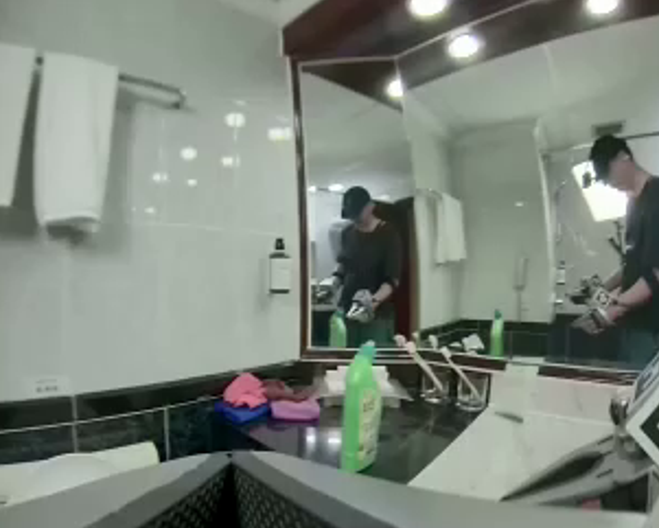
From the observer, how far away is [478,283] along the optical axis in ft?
7.103

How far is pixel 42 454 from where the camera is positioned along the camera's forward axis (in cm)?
46.7

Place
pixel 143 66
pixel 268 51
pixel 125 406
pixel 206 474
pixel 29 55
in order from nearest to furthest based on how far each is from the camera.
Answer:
pixel 206 474
pixel 29 55
pixel 125 406
pixel 143 66
pixel 268 51

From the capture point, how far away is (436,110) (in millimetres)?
2028

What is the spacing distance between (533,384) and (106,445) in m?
1.069

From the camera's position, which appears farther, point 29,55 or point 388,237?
point 388,237

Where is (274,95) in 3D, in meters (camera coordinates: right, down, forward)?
(-0.164, -0.585, 1.081)

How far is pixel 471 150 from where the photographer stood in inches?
86.30

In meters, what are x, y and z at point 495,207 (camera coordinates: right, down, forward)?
(1.060, -0.361, 2.116)

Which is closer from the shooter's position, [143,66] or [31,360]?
[31,360]

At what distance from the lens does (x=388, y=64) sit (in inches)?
47.85

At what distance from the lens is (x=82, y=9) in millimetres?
585

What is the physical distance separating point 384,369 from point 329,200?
1.941 ft

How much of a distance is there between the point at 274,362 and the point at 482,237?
169.1 centimetres

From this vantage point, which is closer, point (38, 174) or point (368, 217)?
point (38, 174)

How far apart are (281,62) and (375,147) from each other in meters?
0.461

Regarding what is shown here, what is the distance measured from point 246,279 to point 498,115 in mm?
1963

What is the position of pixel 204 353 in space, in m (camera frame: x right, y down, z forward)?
(-0.324, 0.241, 0.812)

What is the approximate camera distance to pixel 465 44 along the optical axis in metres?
1.230

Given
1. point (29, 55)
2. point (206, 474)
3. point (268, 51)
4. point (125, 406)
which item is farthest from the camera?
point (268, 51)

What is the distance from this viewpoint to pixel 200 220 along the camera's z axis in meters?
0.827

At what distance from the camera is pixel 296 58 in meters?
1.181

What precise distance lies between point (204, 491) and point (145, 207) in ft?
2.553
